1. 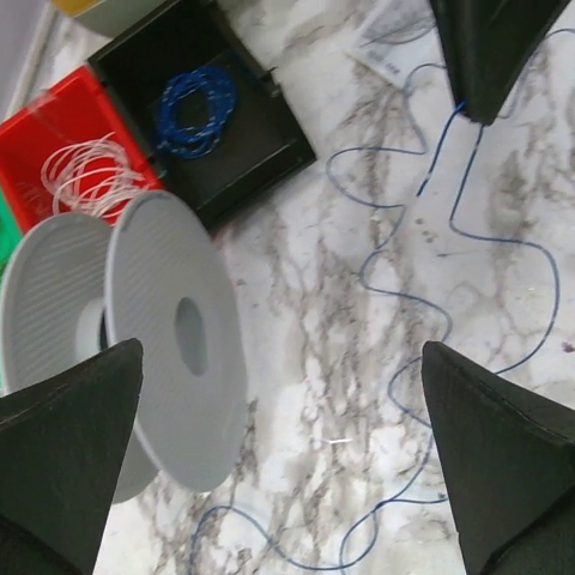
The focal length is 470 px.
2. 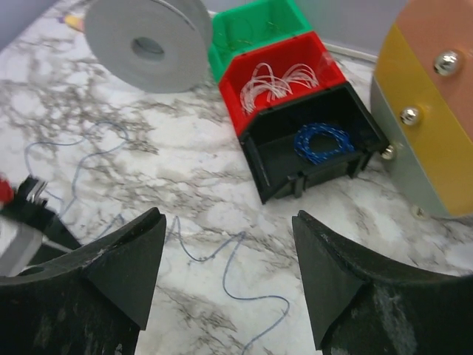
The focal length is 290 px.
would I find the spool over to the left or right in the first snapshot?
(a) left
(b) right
(a) left
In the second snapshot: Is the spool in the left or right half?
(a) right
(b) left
(b) left
